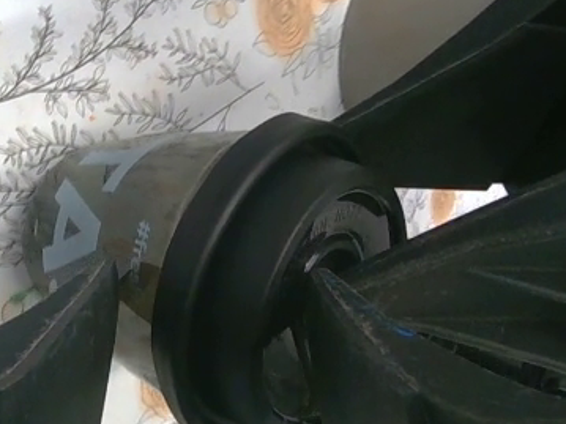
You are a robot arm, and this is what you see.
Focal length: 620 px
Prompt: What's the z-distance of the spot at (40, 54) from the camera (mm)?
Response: The camera is 195 millimeters from the spot at (40, 54).

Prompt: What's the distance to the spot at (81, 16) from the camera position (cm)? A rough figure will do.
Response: 20 centimeters.

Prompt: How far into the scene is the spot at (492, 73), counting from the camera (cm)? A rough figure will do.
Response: Roughly 17 centimeters.

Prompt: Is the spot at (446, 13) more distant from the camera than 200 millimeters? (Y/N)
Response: Y.

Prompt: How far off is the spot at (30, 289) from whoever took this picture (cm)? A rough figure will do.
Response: It's about 21 centimeters away.

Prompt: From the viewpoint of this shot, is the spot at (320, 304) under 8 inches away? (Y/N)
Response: Y.

